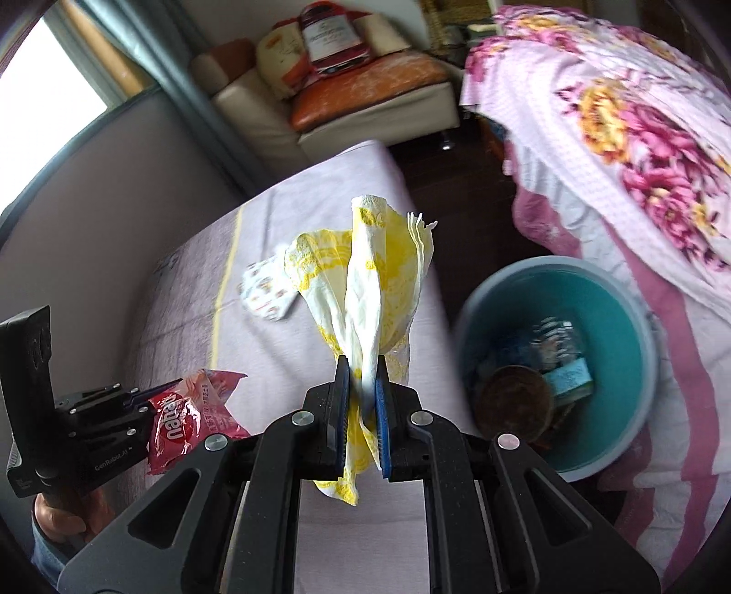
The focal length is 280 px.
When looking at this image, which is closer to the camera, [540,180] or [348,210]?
[348,210]

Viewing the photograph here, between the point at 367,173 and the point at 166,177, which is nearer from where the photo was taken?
the point at 367,173

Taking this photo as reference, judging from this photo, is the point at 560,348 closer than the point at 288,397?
No

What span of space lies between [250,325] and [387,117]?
946mm

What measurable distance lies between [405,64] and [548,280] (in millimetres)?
1049

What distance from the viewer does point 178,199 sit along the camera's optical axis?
2.521ft

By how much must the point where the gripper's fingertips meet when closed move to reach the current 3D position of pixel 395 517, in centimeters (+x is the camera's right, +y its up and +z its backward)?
(2.4, -12.1, -2.4)

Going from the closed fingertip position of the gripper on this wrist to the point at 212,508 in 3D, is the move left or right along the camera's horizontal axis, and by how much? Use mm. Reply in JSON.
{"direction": "left", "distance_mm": 35}

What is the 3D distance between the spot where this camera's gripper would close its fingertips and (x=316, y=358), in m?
0.13

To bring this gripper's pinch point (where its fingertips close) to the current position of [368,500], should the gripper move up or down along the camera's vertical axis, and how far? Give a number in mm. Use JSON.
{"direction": "down", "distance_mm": 114}

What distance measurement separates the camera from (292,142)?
3.131 feet

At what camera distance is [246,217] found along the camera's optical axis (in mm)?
428

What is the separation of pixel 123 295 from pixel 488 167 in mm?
1317

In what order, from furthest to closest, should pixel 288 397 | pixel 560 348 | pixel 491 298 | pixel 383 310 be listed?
pixel 560 348 → pixel 491 298 → pixel 288 397 → pixel 383 310

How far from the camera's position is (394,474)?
63 millimetres

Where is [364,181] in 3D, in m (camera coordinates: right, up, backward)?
(0.005, 0.150, -0.352)

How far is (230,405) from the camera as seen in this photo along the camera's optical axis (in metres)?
0.26

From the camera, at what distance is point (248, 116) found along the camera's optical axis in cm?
82.0

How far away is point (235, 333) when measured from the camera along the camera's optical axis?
0.998 feet

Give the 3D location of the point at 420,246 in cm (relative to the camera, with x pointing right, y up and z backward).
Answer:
(2.8, 2.3, -13.1)

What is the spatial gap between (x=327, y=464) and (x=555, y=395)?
0.34 meters

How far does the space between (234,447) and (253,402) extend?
0.21 m

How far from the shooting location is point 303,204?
37.9cm

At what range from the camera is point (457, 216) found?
0.95 meters

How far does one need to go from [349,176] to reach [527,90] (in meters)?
0.35

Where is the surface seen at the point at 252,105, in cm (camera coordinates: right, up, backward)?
(-39.0, 68.4, -79.3)

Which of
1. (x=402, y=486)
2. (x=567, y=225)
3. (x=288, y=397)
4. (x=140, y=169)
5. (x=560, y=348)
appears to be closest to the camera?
(x=402, y=486)
